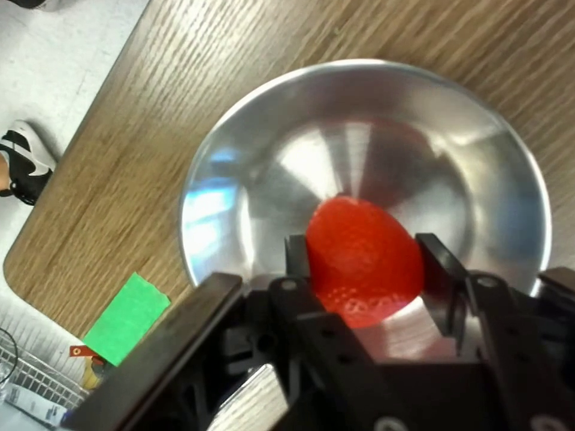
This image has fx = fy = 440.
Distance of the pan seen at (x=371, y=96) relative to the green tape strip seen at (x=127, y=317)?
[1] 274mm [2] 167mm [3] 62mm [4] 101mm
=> 2
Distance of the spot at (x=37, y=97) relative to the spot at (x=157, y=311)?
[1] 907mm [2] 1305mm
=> 1
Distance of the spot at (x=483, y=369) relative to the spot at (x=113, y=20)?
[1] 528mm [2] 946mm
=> 2
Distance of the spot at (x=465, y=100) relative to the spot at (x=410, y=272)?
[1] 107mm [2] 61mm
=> 2
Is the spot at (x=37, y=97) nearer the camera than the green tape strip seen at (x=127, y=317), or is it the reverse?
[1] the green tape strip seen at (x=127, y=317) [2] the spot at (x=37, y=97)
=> 1
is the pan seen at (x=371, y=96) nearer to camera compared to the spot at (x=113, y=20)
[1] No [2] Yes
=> 2
